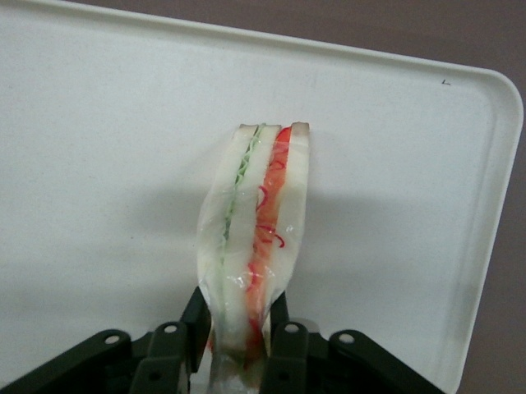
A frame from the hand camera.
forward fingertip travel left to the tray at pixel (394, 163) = 6.7 centimeters
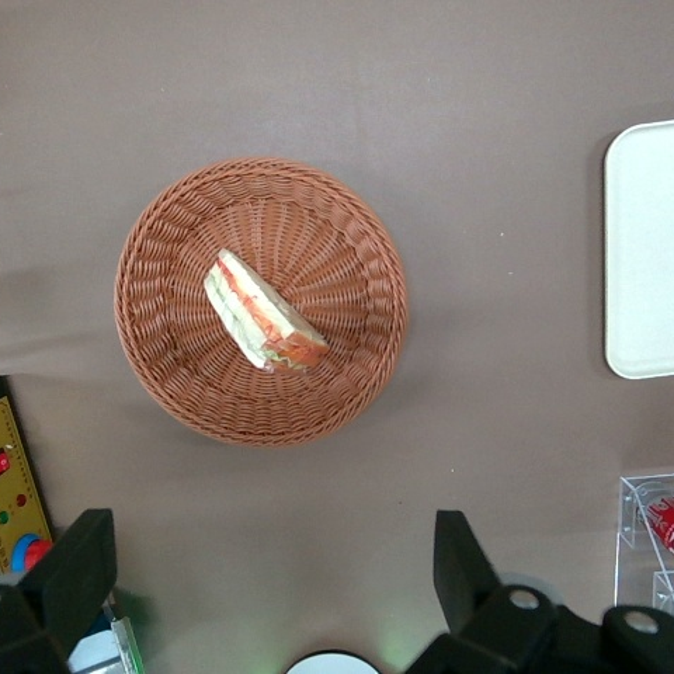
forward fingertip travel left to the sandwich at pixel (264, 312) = 33.5 centimeters
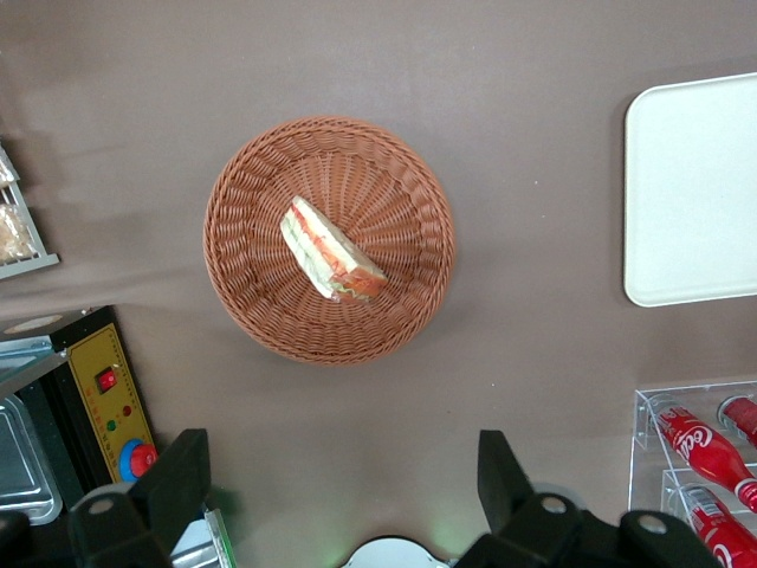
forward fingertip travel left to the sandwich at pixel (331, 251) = 32.8 centimeters
